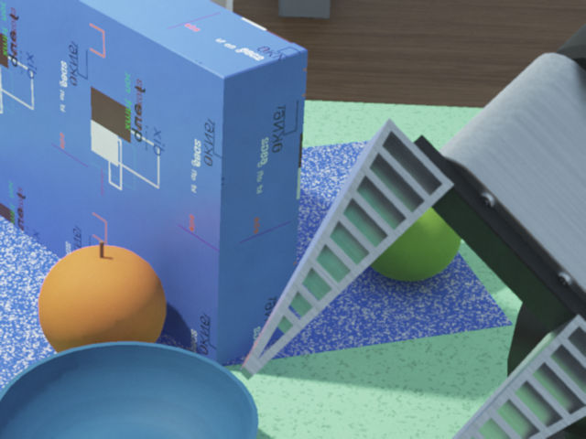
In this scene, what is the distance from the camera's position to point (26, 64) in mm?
1039

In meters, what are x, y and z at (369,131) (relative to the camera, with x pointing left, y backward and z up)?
(-0.055, -1.253, 0.064)

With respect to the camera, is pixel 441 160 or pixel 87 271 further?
pixel 87 271

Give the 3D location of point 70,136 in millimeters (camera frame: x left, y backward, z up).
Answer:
(133, -1027, 49)

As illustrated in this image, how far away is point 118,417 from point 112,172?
15.3cm

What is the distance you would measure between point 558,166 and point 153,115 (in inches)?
17.50

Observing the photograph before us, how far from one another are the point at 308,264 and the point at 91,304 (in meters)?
0.444

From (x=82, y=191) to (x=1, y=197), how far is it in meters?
0.100

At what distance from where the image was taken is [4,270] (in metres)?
1.067

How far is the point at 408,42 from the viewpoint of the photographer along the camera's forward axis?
342.5 cm

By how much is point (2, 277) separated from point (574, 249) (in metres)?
0.591

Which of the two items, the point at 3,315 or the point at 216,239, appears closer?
the point at 216,239

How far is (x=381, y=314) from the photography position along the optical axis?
104.3cm

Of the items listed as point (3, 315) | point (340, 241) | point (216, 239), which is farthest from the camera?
point (3, 315)

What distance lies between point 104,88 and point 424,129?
1.127ft

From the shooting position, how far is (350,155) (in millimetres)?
1218

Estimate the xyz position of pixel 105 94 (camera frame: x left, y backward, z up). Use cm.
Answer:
(10.7, -98.3, 7.1)

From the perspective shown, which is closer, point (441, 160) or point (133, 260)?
point (441, 160)

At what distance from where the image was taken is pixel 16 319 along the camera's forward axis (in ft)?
3.348

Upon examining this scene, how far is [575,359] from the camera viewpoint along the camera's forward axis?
0.524m

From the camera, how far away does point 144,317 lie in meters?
0.951

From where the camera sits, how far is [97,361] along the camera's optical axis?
938 millimetres

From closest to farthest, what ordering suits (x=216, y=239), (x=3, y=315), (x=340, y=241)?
(x=340, y=241) < (x=216, y=239) < (x=3, y=315)
